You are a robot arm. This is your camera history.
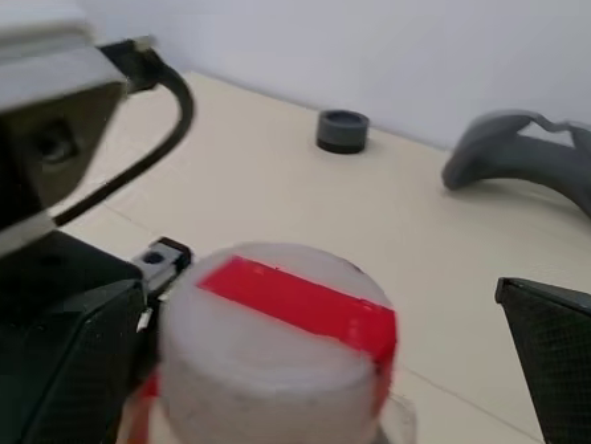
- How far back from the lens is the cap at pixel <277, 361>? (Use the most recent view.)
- about 8.5 centimeters
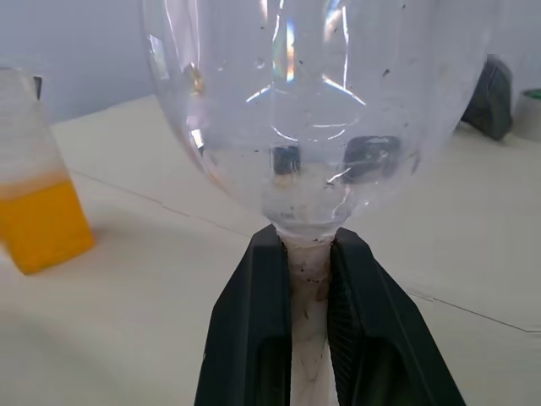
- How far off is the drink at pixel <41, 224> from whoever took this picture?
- about 23.8 centimeters
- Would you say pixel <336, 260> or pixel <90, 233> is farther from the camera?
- pixel <90, 233>
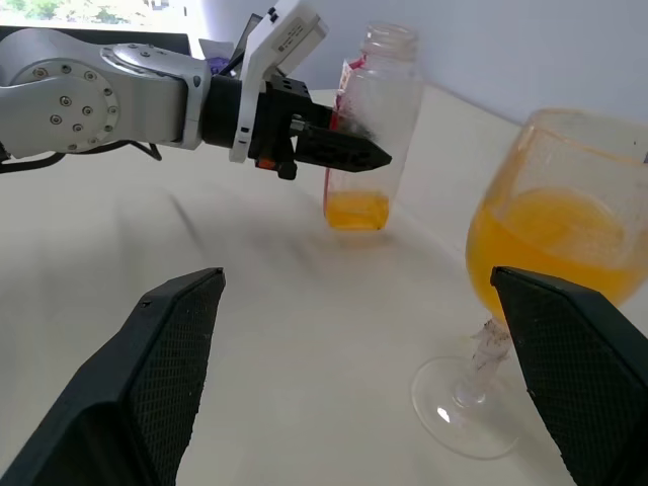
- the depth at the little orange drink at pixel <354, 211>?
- about 34.4 centimeters
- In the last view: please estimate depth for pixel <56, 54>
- about 21.6 centimeters
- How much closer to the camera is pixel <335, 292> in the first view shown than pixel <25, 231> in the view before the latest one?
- 13.3 centimeters
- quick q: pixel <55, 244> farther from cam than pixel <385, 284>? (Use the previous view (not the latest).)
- yes
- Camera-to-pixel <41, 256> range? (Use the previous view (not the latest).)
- about 24.4 centimeters
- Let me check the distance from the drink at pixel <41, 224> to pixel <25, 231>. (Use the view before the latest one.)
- about 1.0 centimeters
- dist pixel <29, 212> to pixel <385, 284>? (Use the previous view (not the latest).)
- about 25.2 centimeters
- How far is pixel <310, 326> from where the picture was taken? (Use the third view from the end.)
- about 9.1 centimeters
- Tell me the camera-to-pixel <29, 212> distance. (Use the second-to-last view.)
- about 23.0 centimeters
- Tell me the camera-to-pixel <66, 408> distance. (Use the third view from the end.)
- about 6.4 centimeters
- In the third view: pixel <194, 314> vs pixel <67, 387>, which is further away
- pixel <194, 314>
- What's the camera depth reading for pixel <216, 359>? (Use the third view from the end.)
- about 8.5 centimeters
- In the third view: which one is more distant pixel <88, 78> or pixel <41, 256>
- pixel <41, 256>
